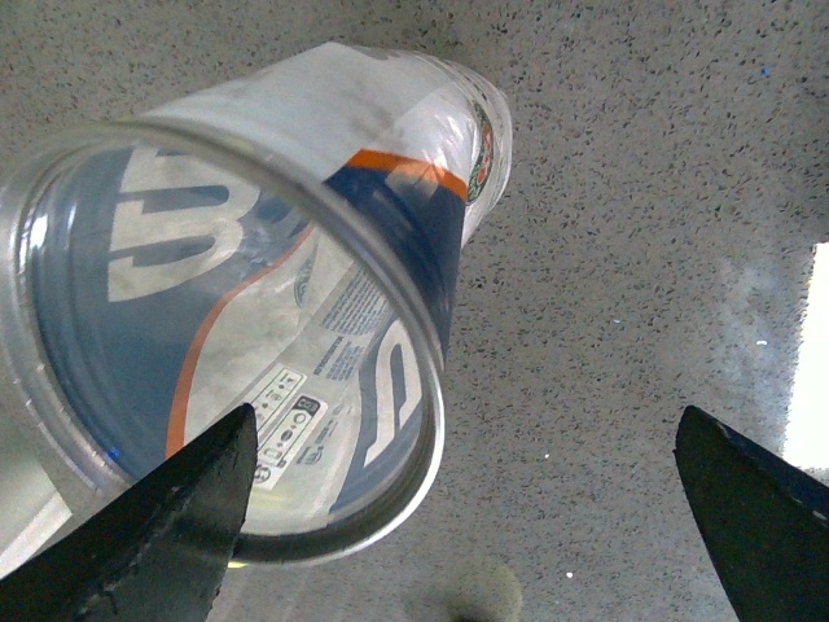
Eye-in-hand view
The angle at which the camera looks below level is 61 degrees.
